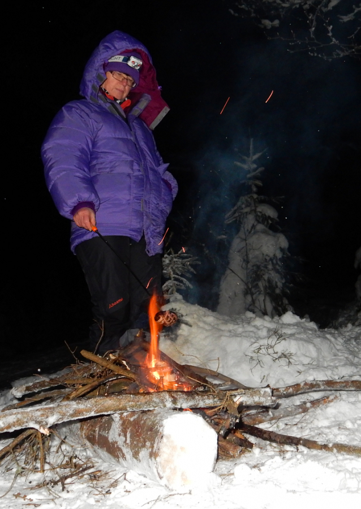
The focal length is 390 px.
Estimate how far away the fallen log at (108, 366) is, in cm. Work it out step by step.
Endpoints: (81, 351), (136, 378)
Actual span ≈ 43.3 cm
Span in pixels = sqrt((136 - 81)^2 + (378 - 351)^2) = 61 px
Depth = focal length * actual span / span in pixels = 390 * 43.3 / 61 = 276.8 cm
